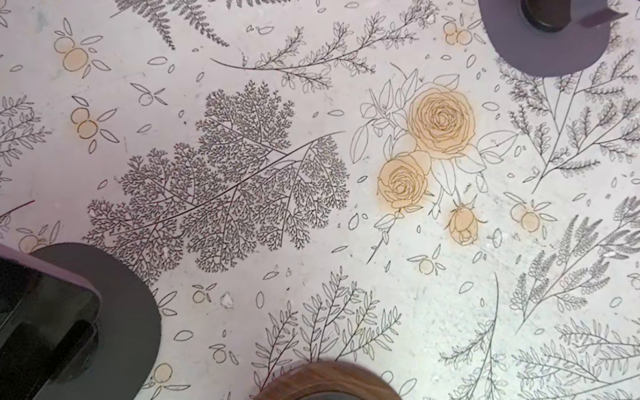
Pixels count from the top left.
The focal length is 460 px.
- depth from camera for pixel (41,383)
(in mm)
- 176 millimetres
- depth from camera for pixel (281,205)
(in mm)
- 246 millimetres
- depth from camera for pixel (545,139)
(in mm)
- 253 millimetres
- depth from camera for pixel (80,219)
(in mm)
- 243 millimetres
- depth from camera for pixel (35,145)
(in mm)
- 248 millimetres
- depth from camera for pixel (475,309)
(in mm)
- 238 millimetres
